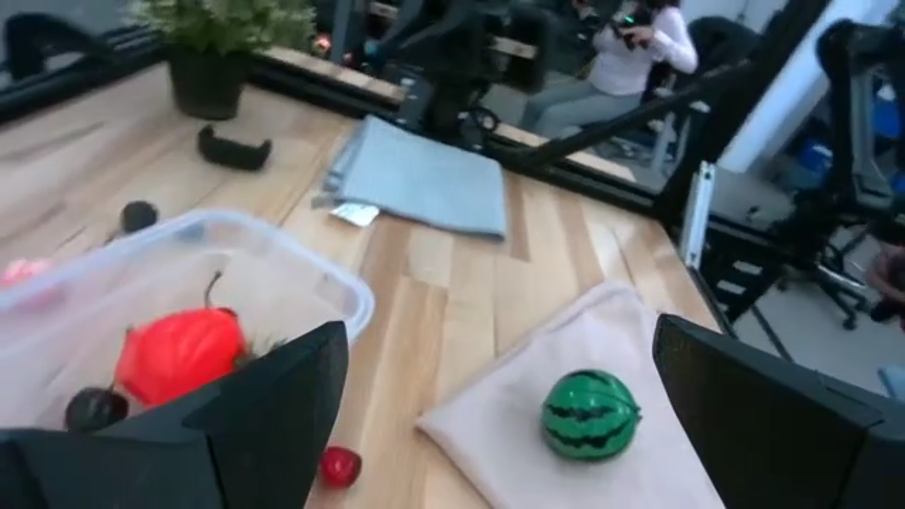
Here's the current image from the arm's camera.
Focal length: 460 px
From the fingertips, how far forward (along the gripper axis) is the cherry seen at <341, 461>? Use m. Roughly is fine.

Approx. 0.09 m.

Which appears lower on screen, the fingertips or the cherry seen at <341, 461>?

The cherry seen at <341, 461>.

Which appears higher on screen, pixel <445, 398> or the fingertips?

The fingertips.

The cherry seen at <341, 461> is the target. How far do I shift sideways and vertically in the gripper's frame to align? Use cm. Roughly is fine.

7 cm left / 13 cm down.

